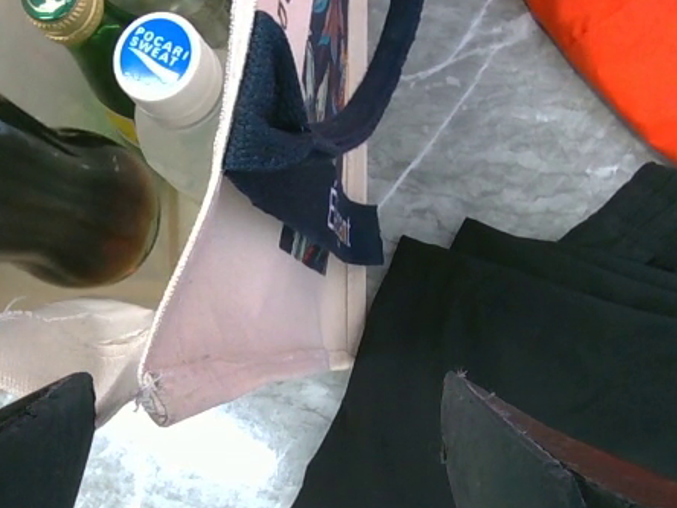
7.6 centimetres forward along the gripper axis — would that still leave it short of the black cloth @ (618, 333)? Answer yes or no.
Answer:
Yes
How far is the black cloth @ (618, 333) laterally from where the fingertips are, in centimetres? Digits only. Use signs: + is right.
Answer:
17.6
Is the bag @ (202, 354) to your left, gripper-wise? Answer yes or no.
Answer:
Yes
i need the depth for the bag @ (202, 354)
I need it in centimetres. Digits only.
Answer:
15.4
